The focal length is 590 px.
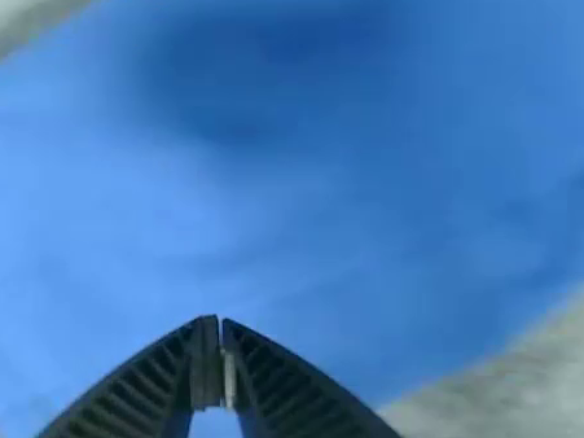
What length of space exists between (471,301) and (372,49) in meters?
0.08

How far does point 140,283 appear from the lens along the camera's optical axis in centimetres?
17.2

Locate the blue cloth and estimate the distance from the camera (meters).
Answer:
[361,114], 0.156 meters

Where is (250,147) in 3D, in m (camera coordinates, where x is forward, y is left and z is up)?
(0.159, 0.011, 0.019)

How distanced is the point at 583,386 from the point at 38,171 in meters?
0.18

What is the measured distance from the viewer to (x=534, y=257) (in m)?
0.18

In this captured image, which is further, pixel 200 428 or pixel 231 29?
pixel 200 428

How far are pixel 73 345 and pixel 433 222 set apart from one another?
0.11m

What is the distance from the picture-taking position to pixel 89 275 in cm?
16.9

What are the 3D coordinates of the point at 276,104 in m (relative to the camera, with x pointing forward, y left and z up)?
(0.155, 0.004, 0.030)

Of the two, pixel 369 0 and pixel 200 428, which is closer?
pixel 369 0

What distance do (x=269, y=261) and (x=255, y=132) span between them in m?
0.04

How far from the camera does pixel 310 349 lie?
0.19 m

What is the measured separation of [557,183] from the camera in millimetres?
166

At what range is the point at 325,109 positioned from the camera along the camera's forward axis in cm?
15.5

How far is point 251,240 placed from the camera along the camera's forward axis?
0.17 metres

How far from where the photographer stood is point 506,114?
0.16 metres
